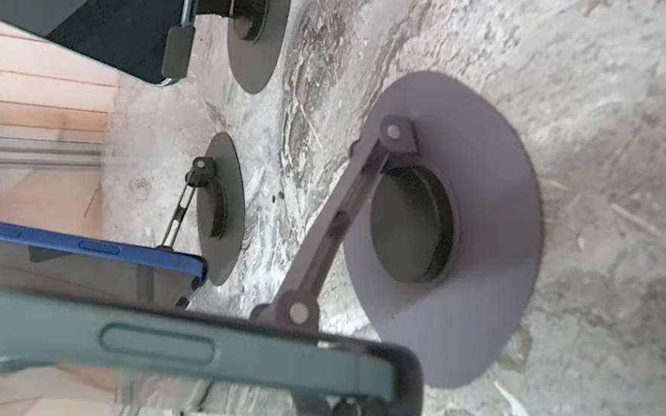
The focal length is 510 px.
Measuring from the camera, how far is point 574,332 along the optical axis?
112mm

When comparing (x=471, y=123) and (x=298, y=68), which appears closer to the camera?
(x=471, y=123)

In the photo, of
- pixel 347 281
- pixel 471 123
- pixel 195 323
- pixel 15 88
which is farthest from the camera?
pixel 15 88

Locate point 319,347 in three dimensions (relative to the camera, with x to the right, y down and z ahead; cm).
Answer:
(-0.2, 2.3, 9.8)

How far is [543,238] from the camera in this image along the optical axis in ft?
0.39

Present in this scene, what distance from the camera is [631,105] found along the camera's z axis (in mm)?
98

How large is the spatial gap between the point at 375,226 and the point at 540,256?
6.1 centimetres

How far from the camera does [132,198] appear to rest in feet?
1.85

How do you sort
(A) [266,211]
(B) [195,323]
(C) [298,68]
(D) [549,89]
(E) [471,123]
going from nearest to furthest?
(B) [195,323] < (D) [549,89] < (E) [471,123] < (C) [298,68] < (A) [266,211]

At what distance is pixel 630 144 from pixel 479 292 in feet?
0.17

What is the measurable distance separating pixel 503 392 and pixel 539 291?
27 mm

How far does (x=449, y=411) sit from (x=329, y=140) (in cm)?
10.2

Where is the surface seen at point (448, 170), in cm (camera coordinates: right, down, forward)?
(3.3, -1.1, 14.4)

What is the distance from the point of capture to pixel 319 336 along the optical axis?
0.325ft

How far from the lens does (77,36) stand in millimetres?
231

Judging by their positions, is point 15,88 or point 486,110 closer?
point 486,110

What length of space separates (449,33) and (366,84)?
0.04m

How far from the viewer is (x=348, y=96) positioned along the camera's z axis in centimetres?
18.9

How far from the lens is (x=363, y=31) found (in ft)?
0.59

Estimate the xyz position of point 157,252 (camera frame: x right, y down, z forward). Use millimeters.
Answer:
(-84, 18, 254)

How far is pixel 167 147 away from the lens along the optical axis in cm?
43.4

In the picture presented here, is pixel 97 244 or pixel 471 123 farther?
pixel 97 244

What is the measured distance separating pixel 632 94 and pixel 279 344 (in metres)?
0.08
